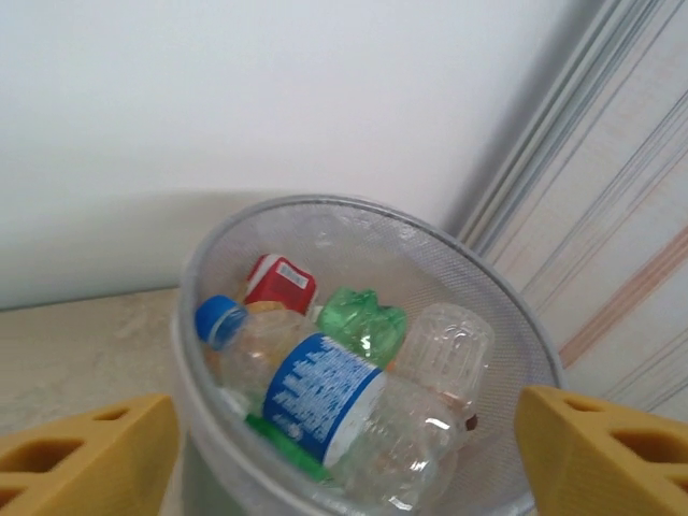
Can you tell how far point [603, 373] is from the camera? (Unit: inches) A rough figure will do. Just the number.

24

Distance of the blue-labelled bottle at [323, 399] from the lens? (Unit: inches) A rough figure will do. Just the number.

8

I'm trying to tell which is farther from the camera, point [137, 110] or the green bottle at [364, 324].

point [137, 110]

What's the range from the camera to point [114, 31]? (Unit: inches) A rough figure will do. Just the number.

15

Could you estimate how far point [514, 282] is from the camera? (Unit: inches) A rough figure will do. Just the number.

29

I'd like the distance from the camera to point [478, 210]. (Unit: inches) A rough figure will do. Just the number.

30

